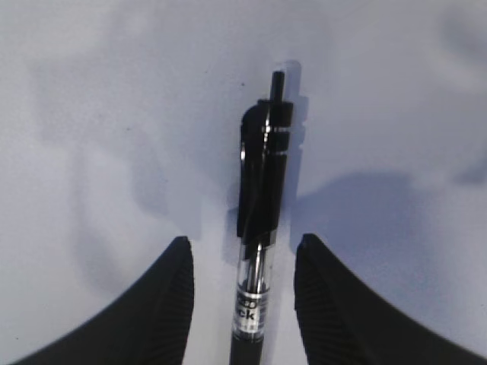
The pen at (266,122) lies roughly 4.1 cm from the fingertips.
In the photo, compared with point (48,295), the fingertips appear higher.
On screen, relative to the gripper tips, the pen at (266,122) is higher.
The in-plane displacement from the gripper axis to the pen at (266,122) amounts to 0.8 cm right and 3.9 cm up.
